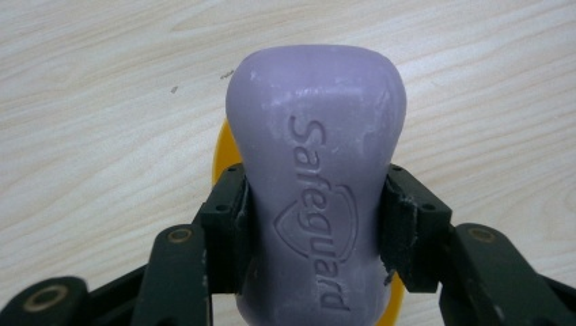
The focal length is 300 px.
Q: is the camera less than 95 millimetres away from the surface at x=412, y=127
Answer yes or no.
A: no
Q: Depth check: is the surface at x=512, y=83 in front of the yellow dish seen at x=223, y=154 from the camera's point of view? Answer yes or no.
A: no
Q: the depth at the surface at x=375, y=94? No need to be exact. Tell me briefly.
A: I'd say 70 millimetres.
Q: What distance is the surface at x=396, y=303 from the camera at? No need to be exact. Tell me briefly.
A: That's 100 millimetres.
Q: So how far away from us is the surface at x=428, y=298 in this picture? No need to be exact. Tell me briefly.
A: Maybe 175 millimetres.
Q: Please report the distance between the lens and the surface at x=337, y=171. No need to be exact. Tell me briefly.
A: Its depth is about 73 millimetres.
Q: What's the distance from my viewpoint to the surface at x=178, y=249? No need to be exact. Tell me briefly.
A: Roughly 64 millimetres from the viewpoint.
